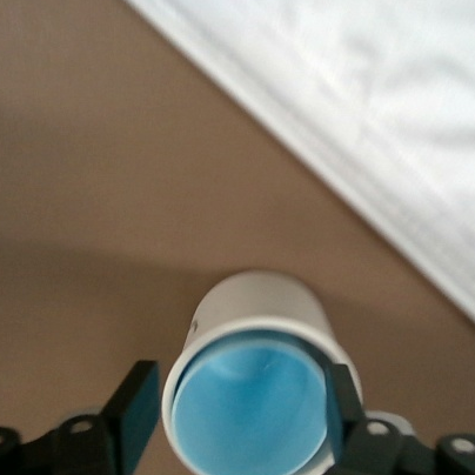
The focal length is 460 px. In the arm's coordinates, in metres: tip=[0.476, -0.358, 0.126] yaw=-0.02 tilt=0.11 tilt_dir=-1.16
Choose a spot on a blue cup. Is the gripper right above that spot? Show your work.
Blue cup: at (243, 415)
Spot straight below the gripper: (243, 337)
Error right in the image ~ -0.003 m
Error up in the image ~ -0.063 m
Image right, in the arm's axes = (cos(yaw), sin(yaw)) = (cos(-0.02), sin(-0.02)) = (1.000, -0.020)
Image up, in the arm's axes = (-sin(yaw), cos(yaw)) = (0.020, 1.000)
Move = error right * image right + error up * image up = -0.003 * (1.000, -0.020) + (-0.063) * (0.020, 1.000) = (-0.004, -0.063) m
New position = tip + move = (0.476, -0.358) + (-0.004, -0.063) = (0.472, -0.421) m
Length of the move = sqrt((-0.004)**2 + (-0.063)**2) = 0.063 m
Lined up (within 0.02 m)? 0.063 >= 0.02, so no
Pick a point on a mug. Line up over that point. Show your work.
Mug: at (256, 299)
Spot straight below the gripper: (243, 337)
Error right in the image ~ 0.007 m
Error up in the image ~ 0.008 m
Image right, in the arm's axes = (cos(yaw), sin(yaw)) = (cos(-0.02), sin(-0.02)) = (1.000, -0.020)
Image up, in the arm's axes = (-sin(yaw), cos(yaw)) = (0.020, 1.000)
Move = error right * image right + error up * image up = 0.007 * (1.000, -0.020) + 0.008 * (0.020, 1.000) = (0.007, 0.008) m
New position = tip + move = (0.476, -0.358) + (0.007, 0.008) = (0.483, -0.350) m
Length of the move = sqrt(0.007**2 + 0.008**2) = 0.011 m
Lined up already (within 0.02 m)? 0.011 < 0.02, so yes
